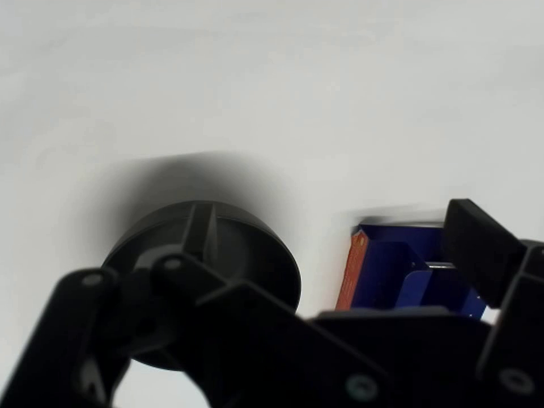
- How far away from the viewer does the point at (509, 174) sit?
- 15.4in
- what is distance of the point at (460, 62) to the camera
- 13.6in
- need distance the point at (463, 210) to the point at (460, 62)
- 9.5in
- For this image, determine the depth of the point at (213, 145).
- 13.6in
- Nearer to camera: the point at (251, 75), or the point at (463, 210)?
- The point at (463, 210)
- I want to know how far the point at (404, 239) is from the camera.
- 15.4in
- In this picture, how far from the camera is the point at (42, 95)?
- 12.4in
